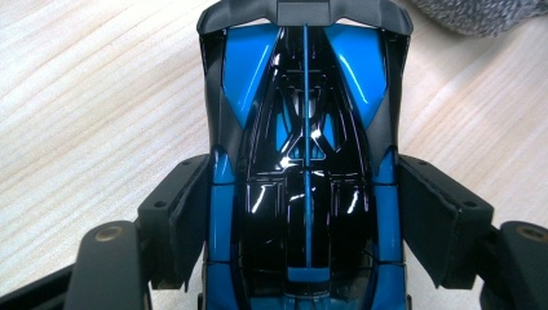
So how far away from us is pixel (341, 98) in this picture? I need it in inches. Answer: 3.3 inches
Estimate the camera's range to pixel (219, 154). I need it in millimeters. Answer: 84 millimeters
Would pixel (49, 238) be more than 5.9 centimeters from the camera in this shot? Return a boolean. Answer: true
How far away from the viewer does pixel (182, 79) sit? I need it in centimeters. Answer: 13.7 centimeters
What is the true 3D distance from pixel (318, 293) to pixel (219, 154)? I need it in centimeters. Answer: 4.8 centimeters
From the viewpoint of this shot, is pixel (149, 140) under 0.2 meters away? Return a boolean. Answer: true
